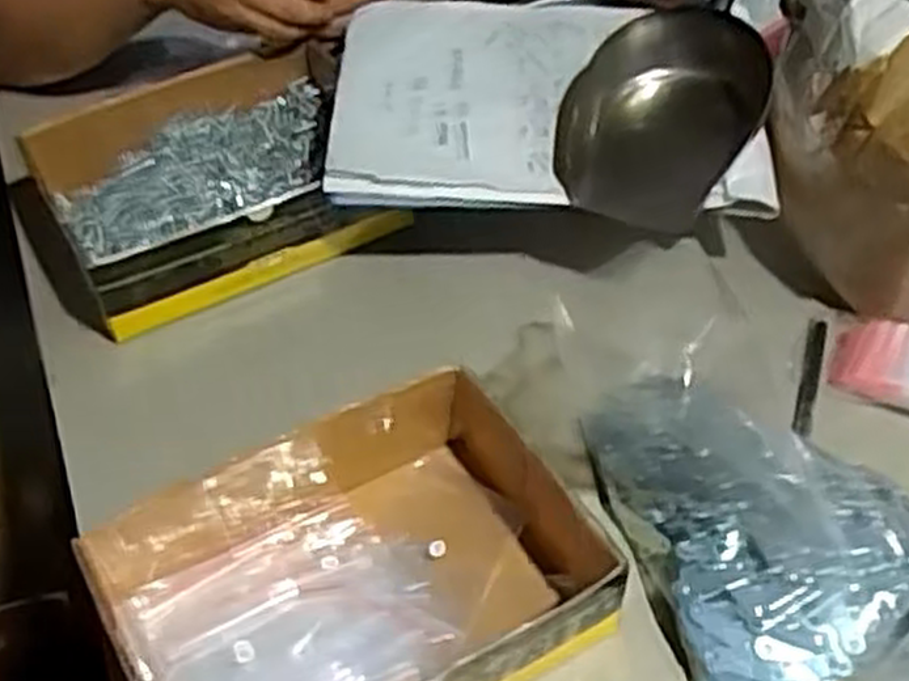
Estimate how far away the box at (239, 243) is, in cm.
79.7
